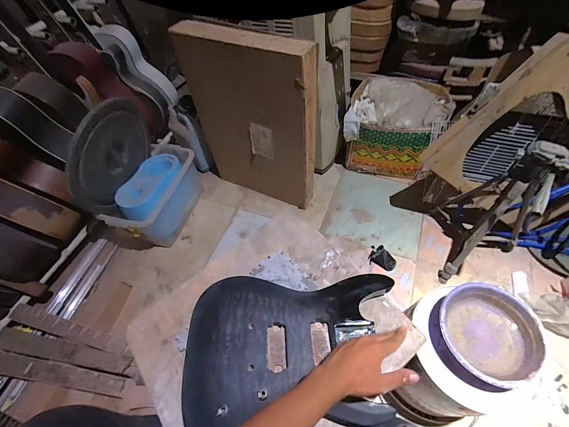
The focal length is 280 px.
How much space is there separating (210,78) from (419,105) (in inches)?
32.59

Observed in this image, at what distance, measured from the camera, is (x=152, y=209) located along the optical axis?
1065 millimetres

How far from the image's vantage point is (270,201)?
4.212ft

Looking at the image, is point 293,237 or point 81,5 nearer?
point 293,237

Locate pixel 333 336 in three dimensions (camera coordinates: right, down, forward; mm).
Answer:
(96, 241, 540)

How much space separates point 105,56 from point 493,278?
5.848ft

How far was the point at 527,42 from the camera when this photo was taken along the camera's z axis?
1.103 m

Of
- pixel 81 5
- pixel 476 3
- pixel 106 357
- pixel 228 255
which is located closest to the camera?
pixel 228 255

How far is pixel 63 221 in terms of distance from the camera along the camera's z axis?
1050 mm

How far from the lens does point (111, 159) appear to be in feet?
3.379

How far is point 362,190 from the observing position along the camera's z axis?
1.297 m

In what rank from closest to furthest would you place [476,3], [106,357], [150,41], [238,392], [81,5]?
[238,392] → [106,357] → [476,3] → [81,5] → [150,41]

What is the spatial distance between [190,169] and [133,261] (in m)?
0.463

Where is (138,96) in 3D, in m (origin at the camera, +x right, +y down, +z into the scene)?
(-0.689, -0.554, 1.299)

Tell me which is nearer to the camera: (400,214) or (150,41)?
(400,214)

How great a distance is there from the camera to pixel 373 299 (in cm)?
62.1

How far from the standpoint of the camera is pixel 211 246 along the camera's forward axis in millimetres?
1190

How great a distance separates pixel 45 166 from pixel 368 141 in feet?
4.137

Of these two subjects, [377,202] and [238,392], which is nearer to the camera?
[238,392]

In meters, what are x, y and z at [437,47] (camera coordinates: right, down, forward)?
(0.635, -0.689, 1.146)

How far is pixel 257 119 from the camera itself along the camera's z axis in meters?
0.981

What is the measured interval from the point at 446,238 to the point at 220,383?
1.022m

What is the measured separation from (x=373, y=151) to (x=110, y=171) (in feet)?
3.503
